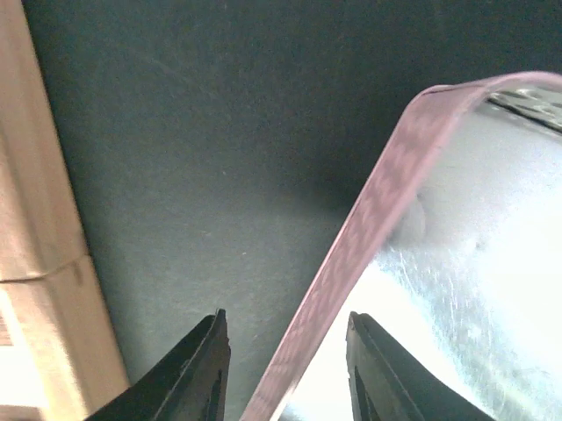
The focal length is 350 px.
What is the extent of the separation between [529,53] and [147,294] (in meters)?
0.155

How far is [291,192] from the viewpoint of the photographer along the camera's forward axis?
0.395 feet

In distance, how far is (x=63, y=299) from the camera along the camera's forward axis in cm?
13.1

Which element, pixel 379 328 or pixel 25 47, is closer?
pixel 379 328

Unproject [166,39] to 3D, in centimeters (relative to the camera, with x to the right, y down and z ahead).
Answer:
(-3.7, -5.7, 11.3)

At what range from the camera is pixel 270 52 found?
109 millimetres

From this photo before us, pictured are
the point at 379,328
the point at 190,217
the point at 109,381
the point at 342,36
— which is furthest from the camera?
the point at 109,381

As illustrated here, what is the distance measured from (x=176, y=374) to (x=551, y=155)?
0.118 meters

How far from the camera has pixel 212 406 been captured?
80 mm

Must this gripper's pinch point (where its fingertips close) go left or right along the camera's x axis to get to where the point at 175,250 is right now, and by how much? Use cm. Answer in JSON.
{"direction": "left", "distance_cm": 4.3}

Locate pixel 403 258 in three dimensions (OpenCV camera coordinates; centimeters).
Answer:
(4.3, 1.6, 11.6)

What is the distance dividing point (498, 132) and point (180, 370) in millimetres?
107

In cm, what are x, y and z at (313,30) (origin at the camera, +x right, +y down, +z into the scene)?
(1.1, -5.6, 10.5)

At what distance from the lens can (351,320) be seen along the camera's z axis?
88 millimetres

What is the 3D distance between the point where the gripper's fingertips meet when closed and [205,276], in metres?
0.051

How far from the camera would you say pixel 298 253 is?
0.412ft

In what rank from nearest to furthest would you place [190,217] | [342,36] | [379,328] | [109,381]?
[379,328]
[342,36]
[190,217]
[109,381]

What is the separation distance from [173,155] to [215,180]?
0.70 inches

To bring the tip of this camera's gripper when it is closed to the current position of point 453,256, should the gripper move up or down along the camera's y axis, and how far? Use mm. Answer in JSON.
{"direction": "up", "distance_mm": 18}

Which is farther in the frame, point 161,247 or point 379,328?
point 161,247

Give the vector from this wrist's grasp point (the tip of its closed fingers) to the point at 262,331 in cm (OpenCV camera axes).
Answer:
(-0.9, 1.5, 4.2)

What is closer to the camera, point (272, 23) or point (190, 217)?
point (272, 23)

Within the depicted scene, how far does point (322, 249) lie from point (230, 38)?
77 millimetres

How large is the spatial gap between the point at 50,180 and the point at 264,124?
0.085 metres

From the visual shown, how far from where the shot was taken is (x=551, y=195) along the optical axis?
10.5 cm

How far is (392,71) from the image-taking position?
104 mm

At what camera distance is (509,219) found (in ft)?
0.355
